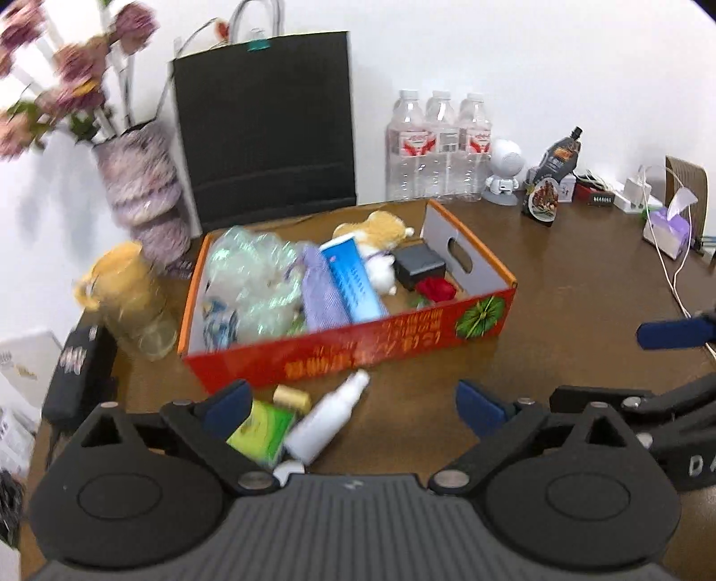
Could you tell me whether the white spray bottle would fit into a gap 1.9 inches wide? Answer yes or no. -> yes
If you measured straight from the red box at x=358, y=353 to the white spray bottle at x=329, y=423 with a ruler, what would you get? -> 2.9 inches
Which one's nearer, the red box or the white spray bottle? -> the white spray bottle
